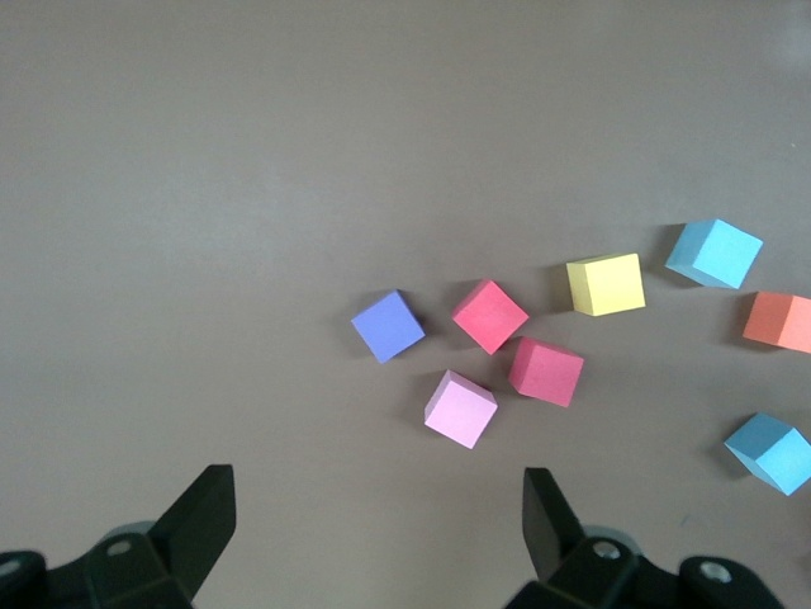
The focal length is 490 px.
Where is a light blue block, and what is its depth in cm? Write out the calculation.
Pixel: (387, 326)
Edges: (373, 305), (403, 349)
Size in pixels = sqrt((403 - 373)^2 + (349 - 305)^2) = 53 px
Real size ≈ 6.0 cm
Distance = focal length * real size / size in pixels = 490 * 6.0 / 53 = 55.5 cm
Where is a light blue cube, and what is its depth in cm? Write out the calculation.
Pixel: (714, 253)
Edges: (699, 283), (728, 225)
Size in pixels = sqrt((728 - 699)^2 + (283 - 225)^2) = 65 px
Real size ≈ 7.4 cm
Distance = focal length * real size / size in pixels = 490 * 7.4 / 65 = 55.8 cm
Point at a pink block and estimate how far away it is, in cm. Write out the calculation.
Pixel: (460, 409)
Edges: (434, 395), (486, 424)
Size in pixels = sqrt((486 - 434)^2 + (424 - 395)^2) = 60 px
Real size ≈ 6.8 cm
Distance = focal length * real size / size in pixels = 490 * 6.8 / 60 = 55.5 cm
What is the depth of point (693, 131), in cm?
59.6
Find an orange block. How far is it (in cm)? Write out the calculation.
Pixel: (778, 322)
Edges: (776, 345), (788, 295)
Size in pixels = sqrt((788 - 776)^2 + (345 - 295)^2) = 51 px
Real size ≈ 6.1 cm
Distance = focal length * real size / size in pixels = 490 * 6.1 / 51 = 58.6 cm
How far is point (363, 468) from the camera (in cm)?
63.2
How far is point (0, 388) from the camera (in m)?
0.614
